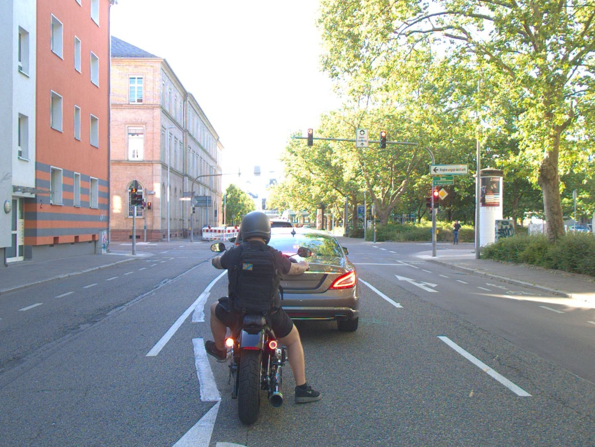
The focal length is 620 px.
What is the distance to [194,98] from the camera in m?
62.0

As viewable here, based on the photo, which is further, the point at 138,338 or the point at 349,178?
the point at 349,178

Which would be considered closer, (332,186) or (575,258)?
(575,258)

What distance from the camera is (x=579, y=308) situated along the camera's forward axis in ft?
39.7

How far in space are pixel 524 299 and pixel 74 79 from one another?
793 inches

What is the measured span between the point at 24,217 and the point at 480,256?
60.2 feet

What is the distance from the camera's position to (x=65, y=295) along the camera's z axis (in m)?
13.5

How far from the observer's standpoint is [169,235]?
159ft

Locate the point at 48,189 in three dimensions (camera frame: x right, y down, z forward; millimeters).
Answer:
(-9253, -1213, 22711)

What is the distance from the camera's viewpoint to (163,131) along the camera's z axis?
49814 millimetres

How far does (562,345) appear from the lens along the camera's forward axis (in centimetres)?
814

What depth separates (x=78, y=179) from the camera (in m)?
26.5

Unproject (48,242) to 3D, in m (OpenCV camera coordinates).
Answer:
(-9.24, 0.67, 22.68)

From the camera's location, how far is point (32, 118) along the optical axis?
2134cm

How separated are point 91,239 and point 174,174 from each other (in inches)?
1074

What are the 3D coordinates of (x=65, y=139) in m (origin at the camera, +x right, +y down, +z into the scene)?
(-9.34, -3.22, 24.60)

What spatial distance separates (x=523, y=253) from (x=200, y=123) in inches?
2127

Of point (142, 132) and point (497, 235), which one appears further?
point (142, 132)

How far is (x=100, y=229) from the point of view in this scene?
2954 cm

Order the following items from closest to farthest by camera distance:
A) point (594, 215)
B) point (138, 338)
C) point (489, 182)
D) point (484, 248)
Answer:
point (138, 338)
point (594, 215)
point (484, 248)
point (489, 182)

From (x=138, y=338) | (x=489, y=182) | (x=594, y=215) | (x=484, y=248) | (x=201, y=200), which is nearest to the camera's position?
(x=138, y=338)

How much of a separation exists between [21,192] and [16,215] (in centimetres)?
112

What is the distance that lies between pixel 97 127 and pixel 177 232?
27770mm
